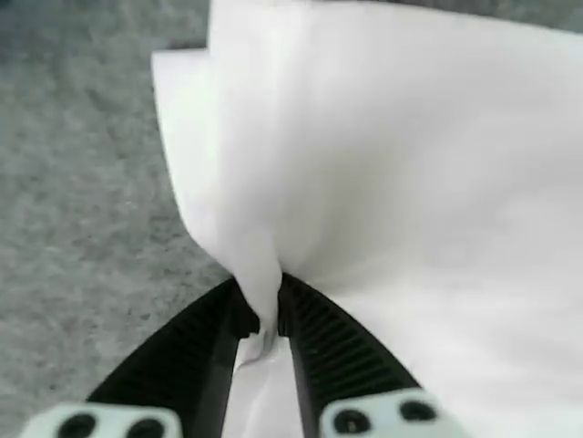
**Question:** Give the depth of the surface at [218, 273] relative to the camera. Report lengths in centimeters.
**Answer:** 10.4 centimeters from the camera.

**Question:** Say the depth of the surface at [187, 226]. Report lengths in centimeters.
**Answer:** Roughly 9.6 centimeters.

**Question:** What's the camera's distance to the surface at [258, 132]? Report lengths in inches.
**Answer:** Maybe 3.3 inches.

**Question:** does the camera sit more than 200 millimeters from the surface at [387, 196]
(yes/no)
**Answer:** No

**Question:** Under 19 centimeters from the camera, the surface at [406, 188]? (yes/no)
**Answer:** Yes

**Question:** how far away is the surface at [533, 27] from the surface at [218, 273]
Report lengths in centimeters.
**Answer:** It comes to 8.4 centimeters.

